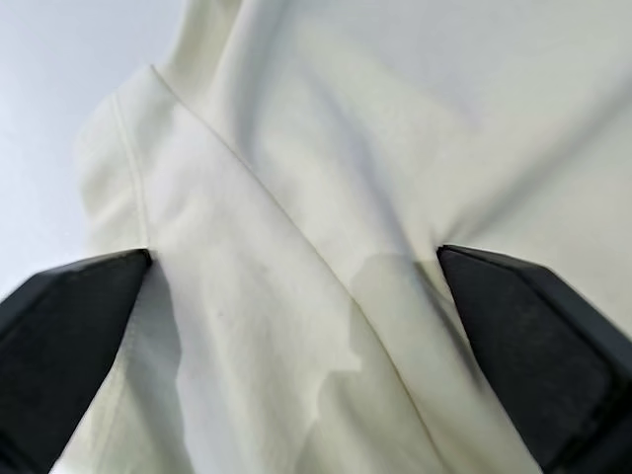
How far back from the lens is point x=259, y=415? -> Roughly 0.081 m from the viewpoint.
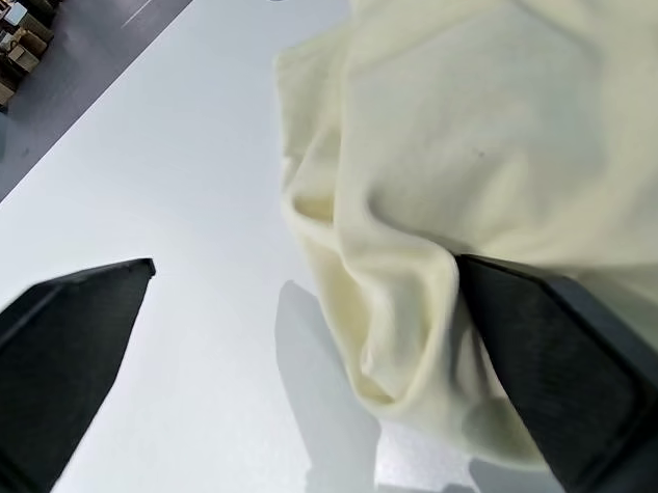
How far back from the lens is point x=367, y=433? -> Roughly 0.098 m from the viewpoint.
